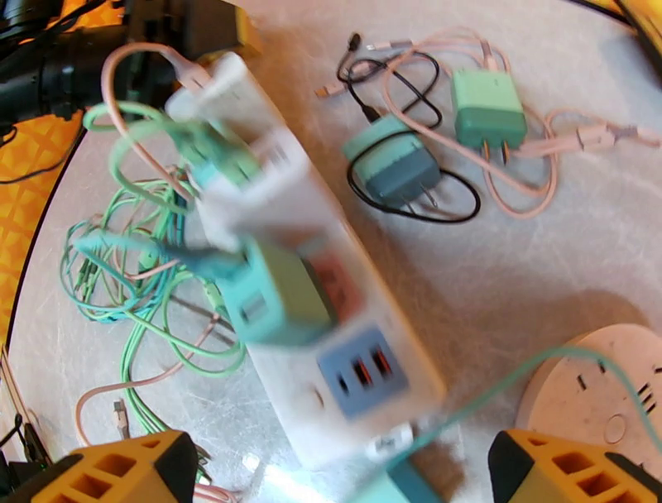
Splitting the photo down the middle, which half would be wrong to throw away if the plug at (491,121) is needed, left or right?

right

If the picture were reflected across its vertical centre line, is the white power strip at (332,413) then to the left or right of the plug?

right

